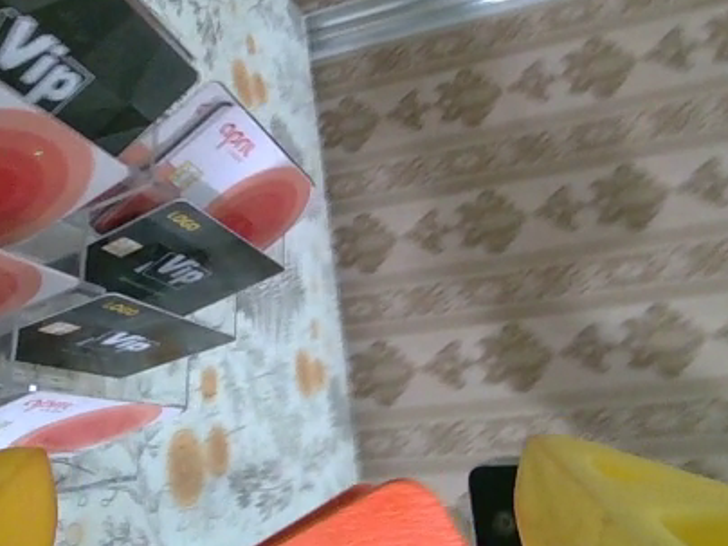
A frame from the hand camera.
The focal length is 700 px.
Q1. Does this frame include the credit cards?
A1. Yes

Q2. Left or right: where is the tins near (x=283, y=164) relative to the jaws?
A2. Tins not found

